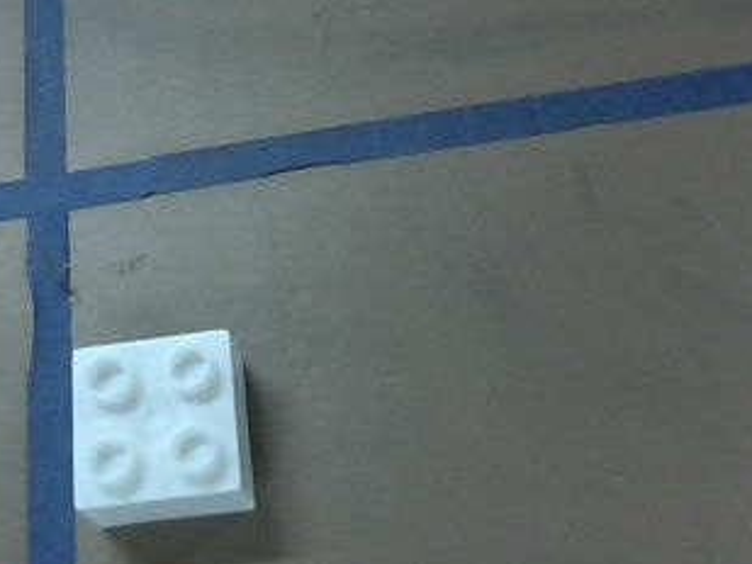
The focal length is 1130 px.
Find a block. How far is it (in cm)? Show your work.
Pixel: (161, 453)
Opposite edges: (149, 342), (166, 518)
Size in pixels = sqrt((166 - 149)^2 + (518 - 342)^2) = 177 px
True size ≈ 3.4 cm
Depth = focal length * true size / size in pixels = 1130 * 3.4 / 177 = 21.7 cm
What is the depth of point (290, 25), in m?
0.273
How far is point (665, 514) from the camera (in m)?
0.214
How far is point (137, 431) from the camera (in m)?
0.216
